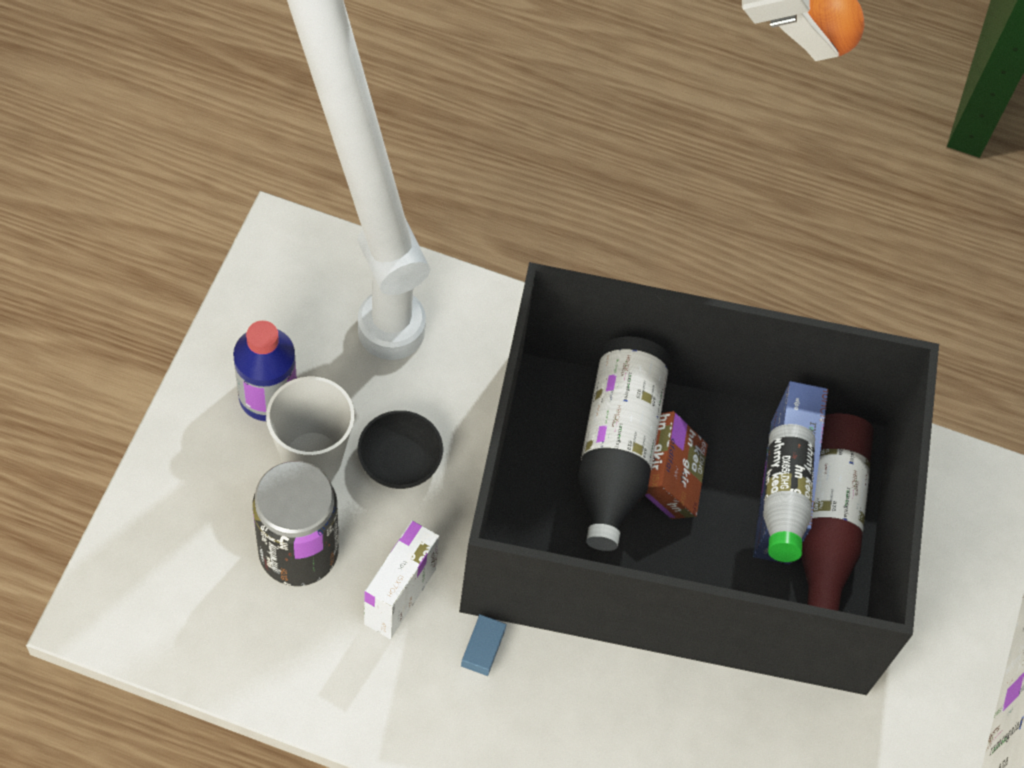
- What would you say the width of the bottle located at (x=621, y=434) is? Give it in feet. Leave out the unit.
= 0.2
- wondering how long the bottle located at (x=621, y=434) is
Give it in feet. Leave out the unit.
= 0.7
